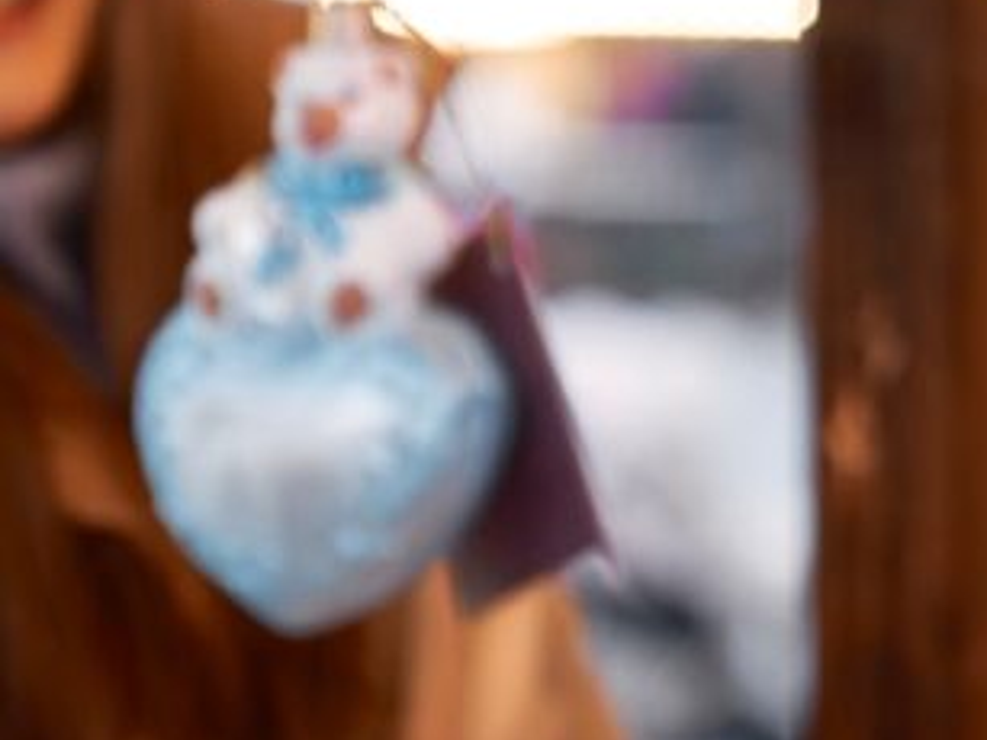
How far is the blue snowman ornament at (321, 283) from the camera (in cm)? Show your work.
Endpoints: (312, 13), (451, 549)
Real size ≈ 12.5 cm
Apparent size = √((451 - 312)² + (549 - 13)²) = 554 px
Focal length ≈ 4870 px
Distance = focal length × real size / apparent size = 4870 × 12.5 / 554 = 109.9 cm
